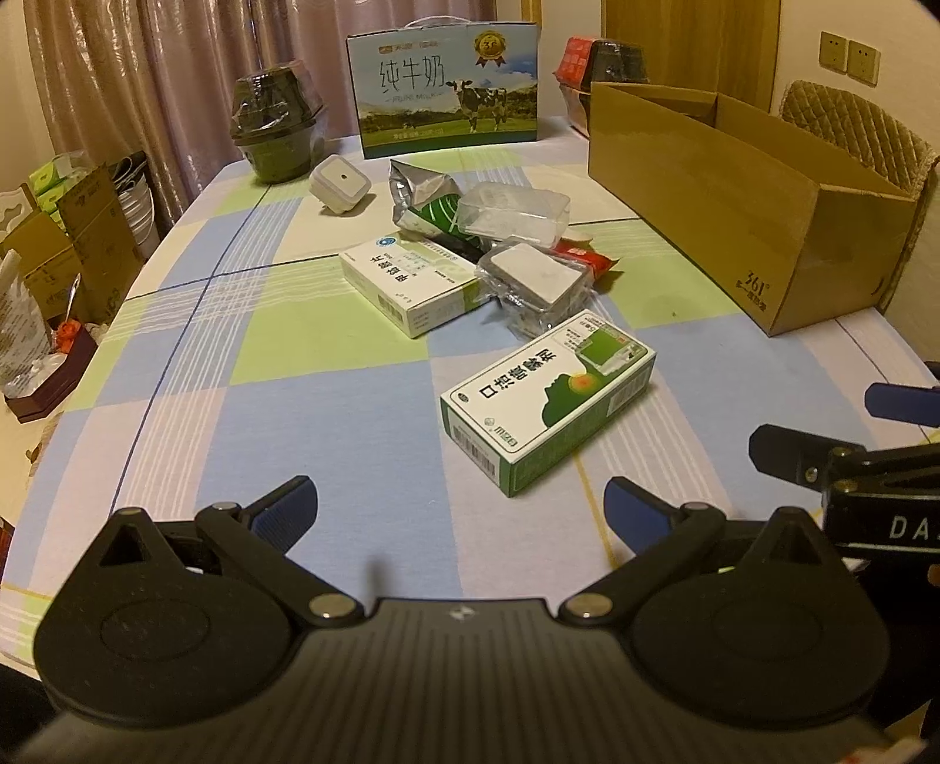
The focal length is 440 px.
open gripper how much for the green-and-white box @ (517, 417)? Use a full sentence.
The width of the green-and-white box @ (517, 417) is 6.1 centimetres.
For this image, determine the depth of the brown carton @ (788, 224). Use a full sentence.
In camera coordinates, the brown carton @ (788, 224) has a depth of 22.9 centimetres.
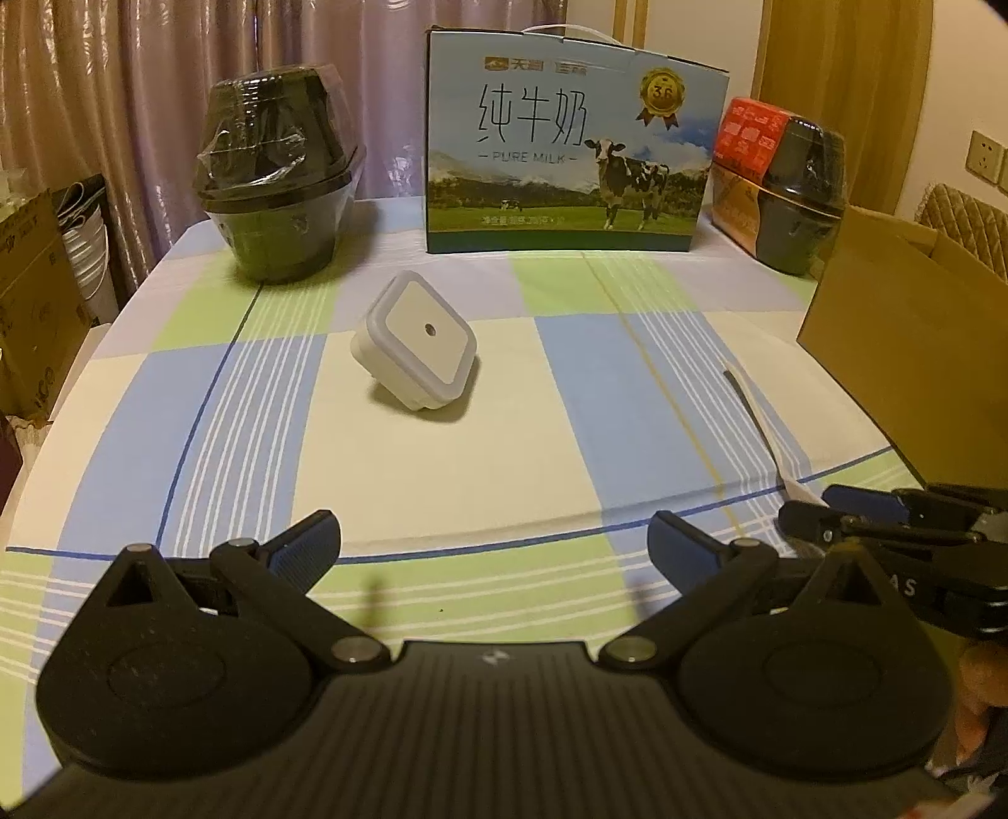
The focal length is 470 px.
open gripper how much for the white square night-light plug? Use a full sentence.
The width of the white square night-light plug is 6.5 centimetres.
For this image, determine the depth of the cardboard box @ (866, 334). Use a full sentence.
In camera coordinates, the cardboard box @ (866, 334) has a depth of 26.6 centimetres.
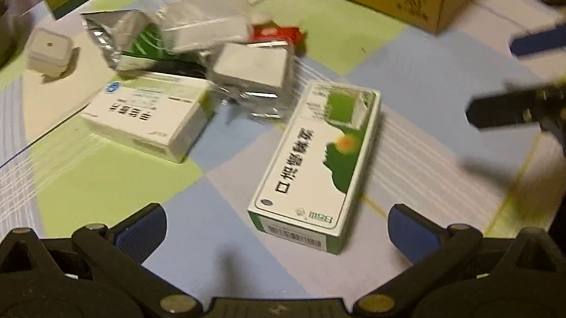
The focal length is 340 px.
For this image, determine the depth of the green-and-white box @ (303, 201). Use a full sentence.
In camera coordinates, the green-and-white box @ (303, 201) has a depth of 18.9 centimetres.
